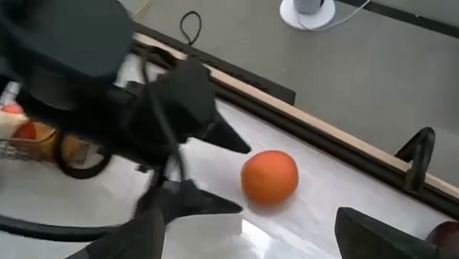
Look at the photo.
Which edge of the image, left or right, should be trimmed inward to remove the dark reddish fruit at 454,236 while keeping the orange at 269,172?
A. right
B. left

A

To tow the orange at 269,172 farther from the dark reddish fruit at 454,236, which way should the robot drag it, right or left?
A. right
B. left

B

